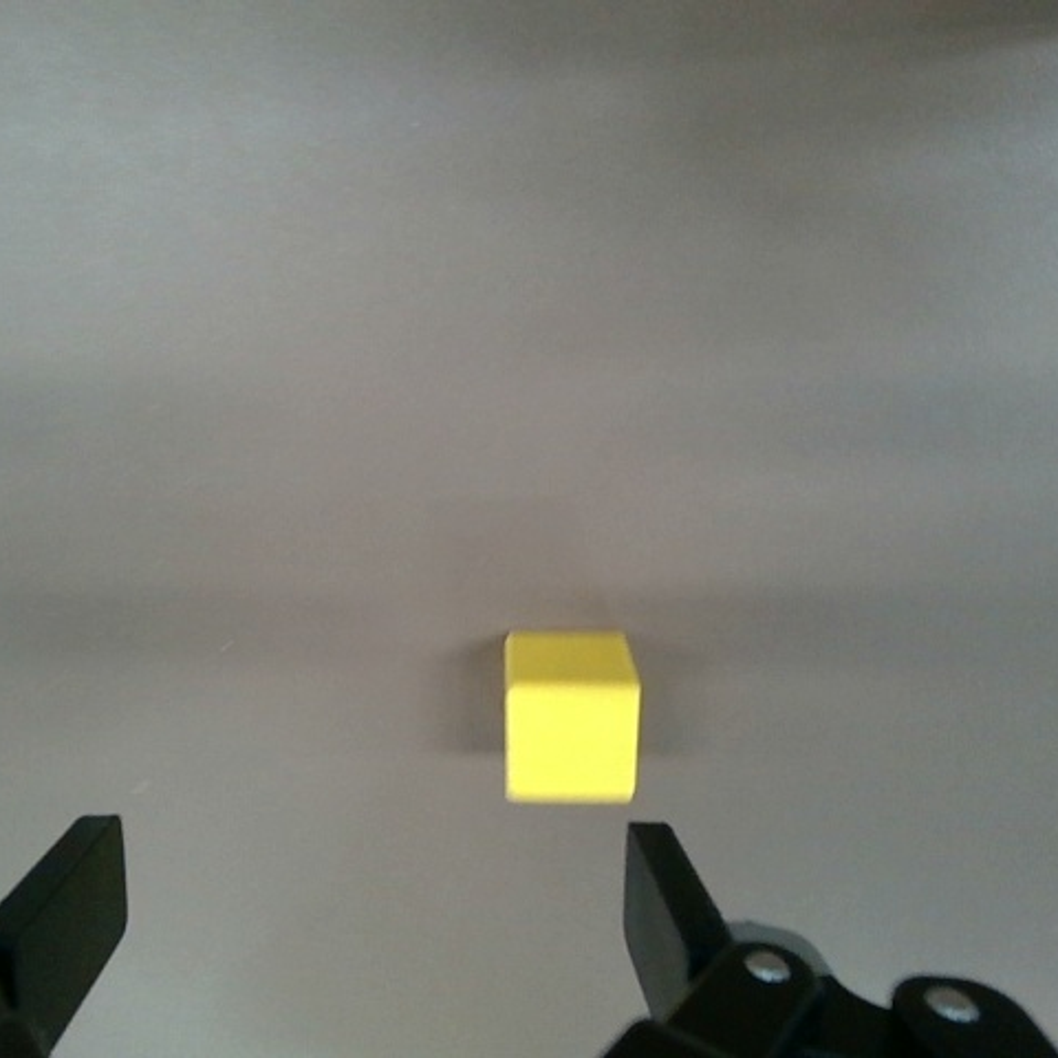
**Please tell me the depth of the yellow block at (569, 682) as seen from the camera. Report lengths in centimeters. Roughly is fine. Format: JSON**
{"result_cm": 32}

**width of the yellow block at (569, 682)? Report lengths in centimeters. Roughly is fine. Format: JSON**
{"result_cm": 5}

